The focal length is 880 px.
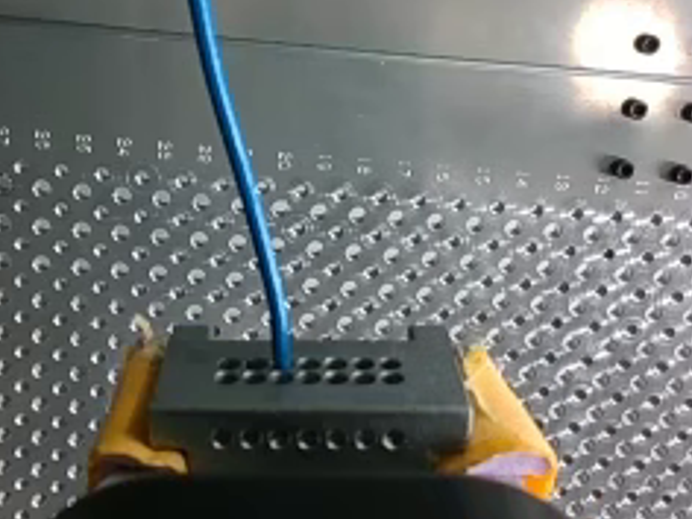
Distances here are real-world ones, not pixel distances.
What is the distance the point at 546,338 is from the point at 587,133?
110 mm

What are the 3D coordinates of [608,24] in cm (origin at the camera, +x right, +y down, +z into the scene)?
(12.4, -11.1, 42.7)

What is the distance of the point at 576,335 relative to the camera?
47.7cm

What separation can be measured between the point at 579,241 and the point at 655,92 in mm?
81

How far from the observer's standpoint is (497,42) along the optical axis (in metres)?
0.426

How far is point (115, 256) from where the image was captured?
44.7 cm

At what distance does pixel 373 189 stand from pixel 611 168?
118 mm

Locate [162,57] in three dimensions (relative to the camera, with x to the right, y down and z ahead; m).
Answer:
(-0.088, -0.097, 0.418)

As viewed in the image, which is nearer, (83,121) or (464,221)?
(83,121)

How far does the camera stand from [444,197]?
449mm

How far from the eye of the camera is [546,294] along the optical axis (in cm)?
46.9

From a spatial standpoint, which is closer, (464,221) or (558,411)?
(464,221)

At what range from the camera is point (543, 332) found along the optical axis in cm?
47.6

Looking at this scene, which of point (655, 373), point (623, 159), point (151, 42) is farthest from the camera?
point (655, 373)

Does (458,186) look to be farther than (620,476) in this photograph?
No

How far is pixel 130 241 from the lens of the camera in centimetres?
44.5

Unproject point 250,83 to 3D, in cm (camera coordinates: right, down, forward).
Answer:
(-4.6, -8.5, 42.4)

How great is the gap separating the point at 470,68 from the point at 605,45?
0.211 feet

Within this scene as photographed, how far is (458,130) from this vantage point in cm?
43.8

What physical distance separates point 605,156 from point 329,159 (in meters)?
0.137

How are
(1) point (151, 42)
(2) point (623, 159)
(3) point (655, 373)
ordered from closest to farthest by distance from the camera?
(1) point (151, 42), (2) point (623, 159), (3) point (655, 373)

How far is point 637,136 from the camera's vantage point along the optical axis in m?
0.445

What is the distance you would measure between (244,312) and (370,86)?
0.437 feet
